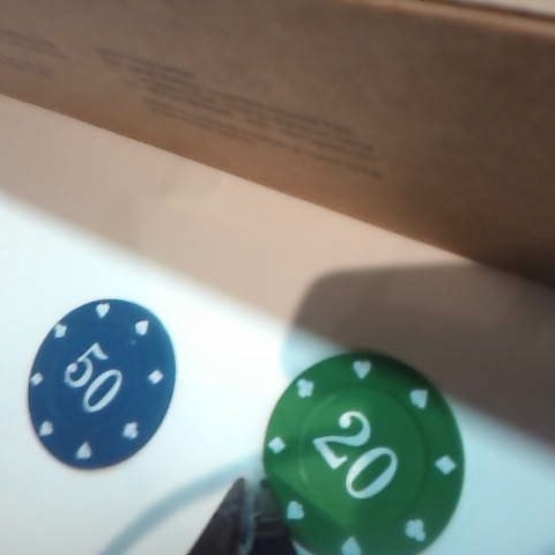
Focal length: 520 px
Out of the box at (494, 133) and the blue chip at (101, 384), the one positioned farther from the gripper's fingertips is the box.
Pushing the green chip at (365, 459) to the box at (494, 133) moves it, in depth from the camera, closer
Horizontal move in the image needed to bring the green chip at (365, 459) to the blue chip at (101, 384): left.
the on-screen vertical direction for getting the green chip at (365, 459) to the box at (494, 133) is up
